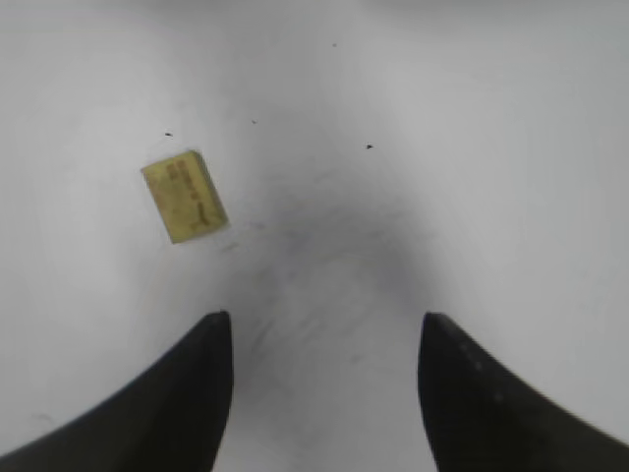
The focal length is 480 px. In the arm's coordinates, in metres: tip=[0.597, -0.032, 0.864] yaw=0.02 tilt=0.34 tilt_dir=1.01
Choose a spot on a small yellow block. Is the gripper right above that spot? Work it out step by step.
Small yellow block: at (182, 189)
Where the gripper would land: (283, 283)
Offset right in the picture ≈ -0.040 m
Offset up in the picture ≈ 0.040 m
Picture right, in the arm's axes = (cos(yaw), sin(yaw)) = (cos(0.02), sin(0.02)) = (1.000, 0.020)
Picture up, in the arm's axes = (-sin(yaw), cos(yaw)) = (-0.020, 1.000)
Move = offset right × picture right + offset up × picture up = -0.040 × (1.000, 0.020) + 0.040 × (-0.020, 1.000) = (-0.041, 0.039) m
Target = tip + move = (0.597, -0.032) + (-0.041, 0.039) = (0.556, 0.007) m
Length of the move = √((-0.041)² + 0.039²) = 0.057 m
Lined up (within 0.02 m)? 0.057 ≥ 0.02, so no
